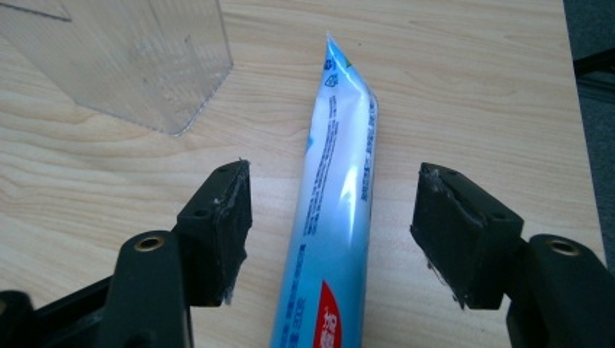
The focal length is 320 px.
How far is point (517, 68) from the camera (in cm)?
23.1
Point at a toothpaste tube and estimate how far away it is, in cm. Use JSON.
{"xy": [319, 315], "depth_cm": 11.8}
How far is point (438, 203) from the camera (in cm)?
8.8
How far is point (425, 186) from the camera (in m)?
0.095
